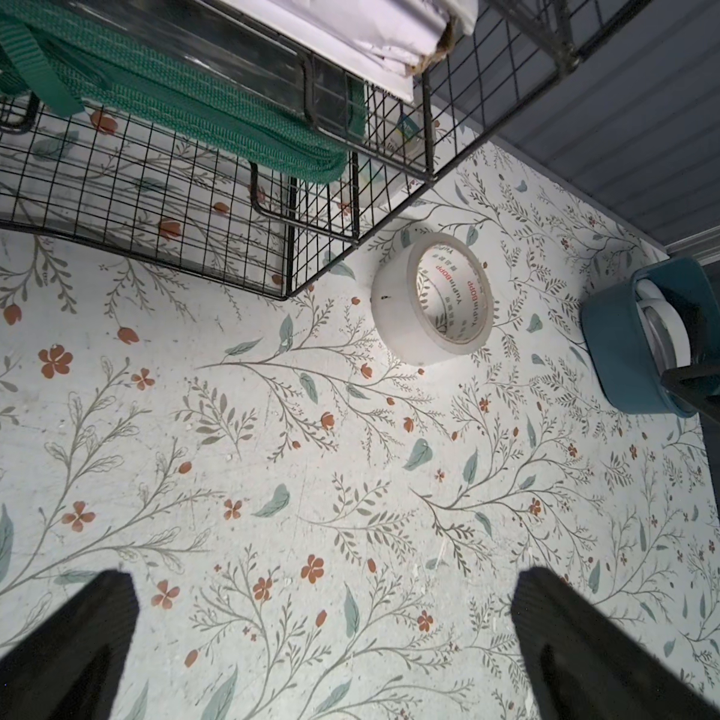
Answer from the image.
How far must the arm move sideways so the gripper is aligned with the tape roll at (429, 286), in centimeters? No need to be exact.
right by 10 centimeters
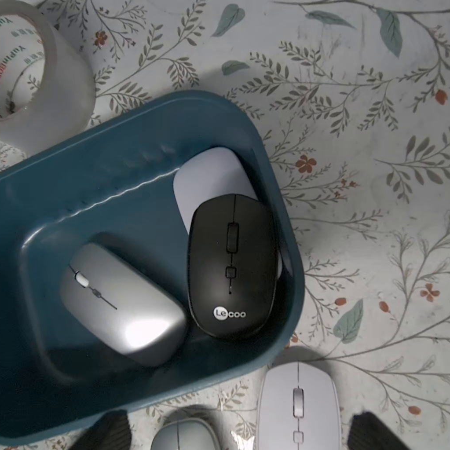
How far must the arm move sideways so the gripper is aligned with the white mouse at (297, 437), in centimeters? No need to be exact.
right by 4 centimeters
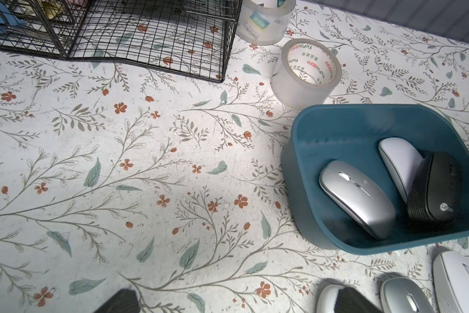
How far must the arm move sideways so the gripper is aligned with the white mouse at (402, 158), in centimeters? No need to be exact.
right by 24 centimeters
